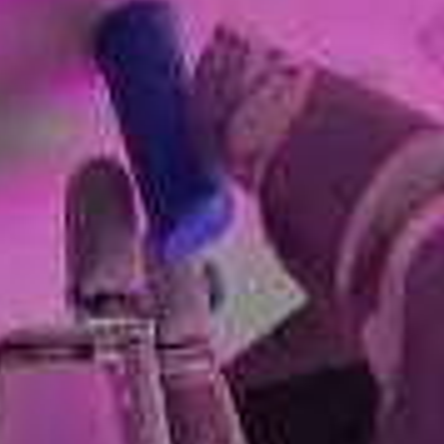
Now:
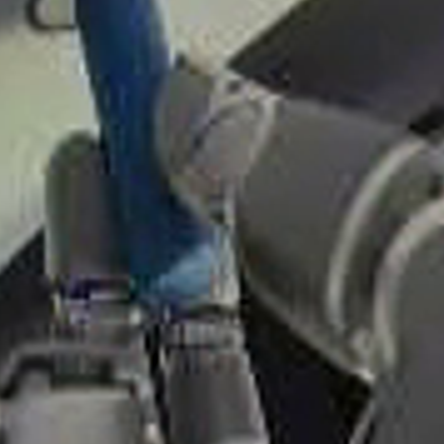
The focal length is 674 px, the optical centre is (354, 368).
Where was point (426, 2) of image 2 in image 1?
out of view
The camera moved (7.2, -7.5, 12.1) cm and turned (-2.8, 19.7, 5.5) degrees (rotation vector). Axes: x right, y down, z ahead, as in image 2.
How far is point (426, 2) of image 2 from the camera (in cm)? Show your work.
In image 1: out of view, so can't triangulate
Depth by eye: about 30.9 cm
